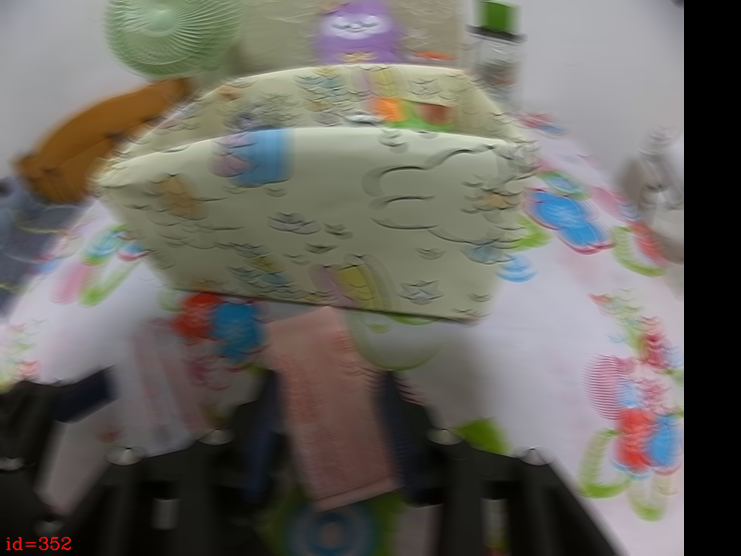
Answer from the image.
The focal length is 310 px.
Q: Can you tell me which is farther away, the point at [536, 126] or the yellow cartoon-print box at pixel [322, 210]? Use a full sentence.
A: Checking the point at [536, 126] against the yellow cartoon-print box at pixel [322, 210], the farther from the camera turns out to be the point at [536, 126].
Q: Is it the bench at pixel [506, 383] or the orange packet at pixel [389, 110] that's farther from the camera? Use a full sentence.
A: Between the bench at pixel [506, 383] and the orange packet at pixel [389, 110], the greater distance from the camera belongs to the orange packet.
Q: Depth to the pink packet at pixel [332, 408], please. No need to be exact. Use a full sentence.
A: The estimated depth of the pink packet at pixel [332, 408] from the camera is 0.11m.
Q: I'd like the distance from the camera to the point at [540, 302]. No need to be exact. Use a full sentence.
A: Relative to the camera, the point at [540, 302] sits at a depth of 0.15m.
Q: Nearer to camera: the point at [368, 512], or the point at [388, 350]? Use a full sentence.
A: In this photo, of the point at [368, 512] and the point at [388, 350], the one closer to the camera is the point at [368, 512].
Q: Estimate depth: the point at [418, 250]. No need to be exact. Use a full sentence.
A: Judging by eye, the point at [418, 250] is 0.12m from the camera.
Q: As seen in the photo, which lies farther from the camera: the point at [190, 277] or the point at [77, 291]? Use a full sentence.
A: Comparing the point at [190, 277] with the point at [77, 291], the object at greater depth is the point at [77, 291].
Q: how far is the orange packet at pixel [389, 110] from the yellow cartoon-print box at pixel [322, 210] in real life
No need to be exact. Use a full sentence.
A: The Euclidean distance from the yellow cartoon-print box at pixel [322, 210] to the orange packet at pixel [389, 110] measures 0.12m.
